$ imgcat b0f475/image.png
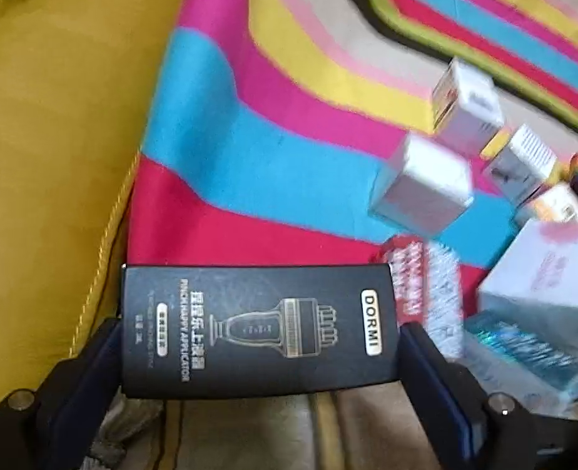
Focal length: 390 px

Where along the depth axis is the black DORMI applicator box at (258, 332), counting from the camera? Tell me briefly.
10.3 centimeters.

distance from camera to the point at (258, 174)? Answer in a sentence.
I'd estimate 20.1 centimeters.

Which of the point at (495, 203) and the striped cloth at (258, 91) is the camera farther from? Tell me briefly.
The point at (495, 203).

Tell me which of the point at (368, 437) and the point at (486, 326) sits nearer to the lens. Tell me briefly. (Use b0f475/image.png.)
The point at (368, 437), it seems.

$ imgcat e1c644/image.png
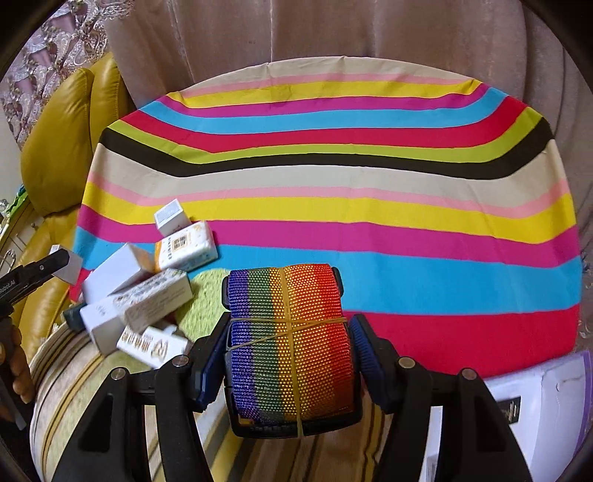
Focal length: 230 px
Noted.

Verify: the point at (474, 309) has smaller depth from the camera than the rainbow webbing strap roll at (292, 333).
No.

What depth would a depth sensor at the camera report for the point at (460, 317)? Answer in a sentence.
The depth is 16.6 centimeters.

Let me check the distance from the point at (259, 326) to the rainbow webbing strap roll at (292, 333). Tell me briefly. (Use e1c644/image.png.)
1.4 centimeters or so.

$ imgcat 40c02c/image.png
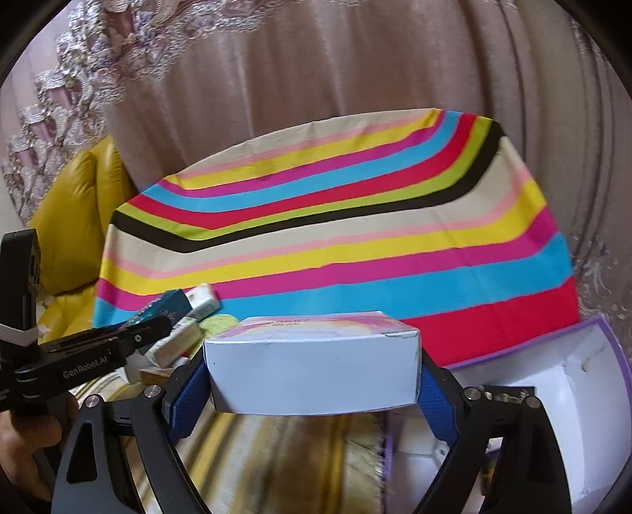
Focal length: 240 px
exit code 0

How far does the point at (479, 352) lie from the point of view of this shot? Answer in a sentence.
The camera is 18.6 centimeters from the point at (479, 352).

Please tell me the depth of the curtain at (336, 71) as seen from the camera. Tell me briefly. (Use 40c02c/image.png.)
Roughly 46.3 centimeters from the viewpoint.

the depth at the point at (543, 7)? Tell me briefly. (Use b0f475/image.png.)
46.3 centimeters, roughly.

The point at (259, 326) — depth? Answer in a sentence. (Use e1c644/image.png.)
The point at (259, 326) sits about 8.9 centimeters away.

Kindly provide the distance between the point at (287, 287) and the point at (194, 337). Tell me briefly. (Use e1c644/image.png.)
roughly 13.2 centimeters

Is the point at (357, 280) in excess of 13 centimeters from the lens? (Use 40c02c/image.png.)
Yes.

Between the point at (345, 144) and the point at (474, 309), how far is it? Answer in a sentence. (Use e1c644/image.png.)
My estimate is 34.3 centimeters.

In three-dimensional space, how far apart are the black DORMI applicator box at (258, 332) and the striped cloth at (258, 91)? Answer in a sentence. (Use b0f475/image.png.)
That's roughly 15.7 centimeters.

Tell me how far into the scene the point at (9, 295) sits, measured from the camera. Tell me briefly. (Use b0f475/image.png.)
Close to 11.2 centimeters.

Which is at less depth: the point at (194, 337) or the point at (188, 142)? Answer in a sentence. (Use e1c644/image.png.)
I'd say the point at (194, 337).

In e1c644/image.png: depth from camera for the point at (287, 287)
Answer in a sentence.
I'd say 9.9 centimeters.

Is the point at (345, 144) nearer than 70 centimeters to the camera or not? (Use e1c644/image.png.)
Yes.

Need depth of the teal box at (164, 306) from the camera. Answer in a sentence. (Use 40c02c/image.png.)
It's roughly 17.9 centimeters from the lens.

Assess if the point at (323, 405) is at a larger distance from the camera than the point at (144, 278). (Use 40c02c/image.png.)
No.

